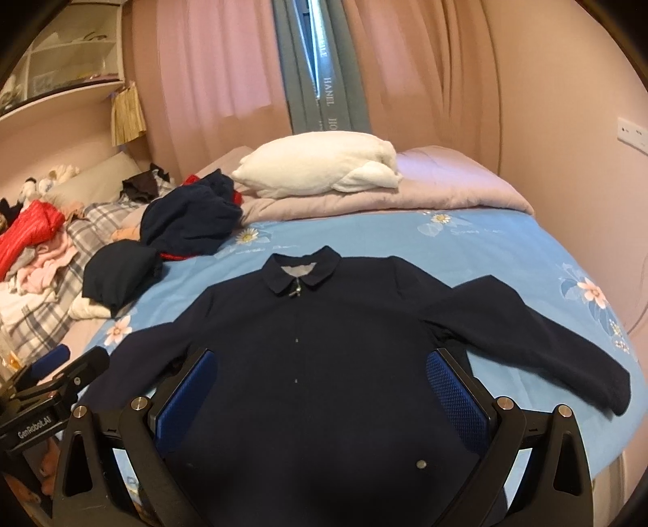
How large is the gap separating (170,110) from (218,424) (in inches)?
64.36

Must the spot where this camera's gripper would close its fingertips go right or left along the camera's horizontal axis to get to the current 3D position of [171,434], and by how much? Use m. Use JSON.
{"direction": "left", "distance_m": 0.055}

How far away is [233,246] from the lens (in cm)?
68.4

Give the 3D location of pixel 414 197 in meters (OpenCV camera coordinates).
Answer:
(0.273, -0.242, 0.683)

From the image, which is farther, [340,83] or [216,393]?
[340,83]

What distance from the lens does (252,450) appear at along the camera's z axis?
0.246m

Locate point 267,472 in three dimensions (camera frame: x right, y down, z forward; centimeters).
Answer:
(-6.4, 22.5, 22.1)

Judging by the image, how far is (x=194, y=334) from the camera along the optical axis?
402 mm

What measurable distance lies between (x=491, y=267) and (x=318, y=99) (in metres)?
1.186

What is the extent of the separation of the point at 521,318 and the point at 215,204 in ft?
2.437

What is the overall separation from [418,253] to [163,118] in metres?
1.601

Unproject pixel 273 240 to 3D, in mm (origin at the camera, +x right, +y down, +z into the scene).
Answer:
(-134, -104, 669)

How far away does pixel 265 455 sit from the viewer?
239mm

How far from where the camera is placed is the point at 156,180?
1.099 m

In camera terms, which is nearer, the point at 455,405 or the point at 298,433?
the point at 455,405

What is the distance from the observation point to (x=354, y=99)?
1.050m

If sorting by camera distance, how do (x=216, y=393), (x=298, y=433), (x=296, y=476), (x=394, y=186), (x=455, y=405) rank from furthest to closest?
(x=394, y=186) > (x=216, y=393) > (x=298, y=433) > (x=296, y=476) > (x=455, y=405)

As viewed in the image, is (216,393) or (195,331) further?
(195,331)

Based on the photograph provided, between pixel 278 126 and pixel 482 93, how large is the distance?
3.895 feet

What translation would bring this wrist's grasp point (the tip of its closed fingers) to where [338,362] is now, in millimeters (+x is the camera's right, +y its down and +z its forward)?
(21, 81, 206)

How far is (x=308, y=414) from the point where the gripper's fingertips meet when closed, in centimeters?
20.3

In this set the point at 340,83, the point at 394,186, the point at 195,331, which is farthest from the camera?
the point at 340,83

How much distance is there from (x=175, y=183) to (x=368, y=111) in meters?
1.249

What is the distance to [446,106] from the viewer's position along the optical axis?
3.258 ft

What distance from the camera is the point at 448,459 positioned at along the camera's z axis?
200 mm

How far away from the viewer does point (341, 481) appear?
20.5 cm

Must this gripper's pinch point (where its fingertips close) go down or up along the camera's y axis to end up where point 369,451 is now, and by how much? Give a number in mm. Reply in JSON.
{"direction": "down", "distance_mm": 159}
